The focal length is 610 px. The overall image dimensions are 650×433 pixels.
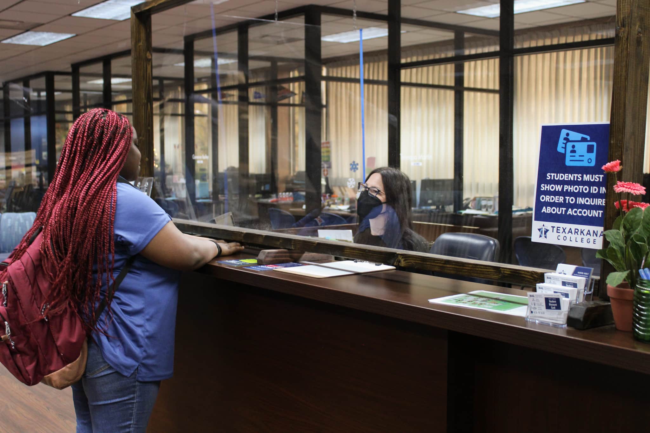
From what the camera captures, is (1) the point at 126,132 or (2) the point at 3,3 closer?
(1) the point at 126,132

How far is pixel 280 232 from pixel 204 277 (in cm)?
37

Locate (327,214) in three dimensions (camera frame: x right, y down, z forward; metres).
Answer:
(0.01, -0.01, 4.46)

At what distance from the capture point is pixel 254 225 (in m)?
3.03

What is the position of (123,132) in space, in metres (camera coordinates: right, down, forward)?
(-0.60, -0.25, 1.83)

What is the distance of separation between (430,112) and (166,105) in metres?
2.90

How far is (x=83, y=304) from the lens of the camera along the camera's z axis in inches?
68.1

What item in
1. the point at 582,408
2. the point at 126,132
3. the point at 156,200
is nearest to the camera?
the point at 582,408

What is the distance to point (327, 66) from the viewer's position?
15.8 ft

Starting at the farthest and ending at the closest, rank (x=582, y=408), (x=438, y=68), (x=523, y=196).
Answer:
(x=438, y=68), (x=523, y=196), (x=582, y=408)

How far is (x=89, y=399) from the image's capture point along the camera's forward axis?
178 cm

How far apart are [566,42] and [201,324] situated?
2.01 metres

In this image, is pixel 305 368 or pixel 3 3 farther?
pixel 3 3

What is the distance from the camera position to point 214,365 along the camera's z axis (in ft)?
7.82

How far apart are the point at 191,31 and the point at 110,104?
18.4 feet

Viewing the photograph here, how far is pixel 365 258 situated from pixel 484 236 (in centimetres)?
69

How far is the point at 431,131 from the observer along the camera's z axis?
140 inches

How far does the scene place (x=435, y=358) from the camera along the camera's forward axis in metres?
1.59

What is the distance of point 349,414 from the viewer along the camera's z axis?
6.03 ft

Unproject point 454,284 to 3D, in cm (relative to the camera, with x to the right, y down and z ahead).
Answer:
(39, 21, 184)

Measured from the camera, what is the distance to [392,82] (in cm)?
275

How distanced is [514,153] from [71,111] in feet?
30.2

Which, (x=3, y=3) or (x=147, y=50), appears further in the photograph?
(x=3, y=3)
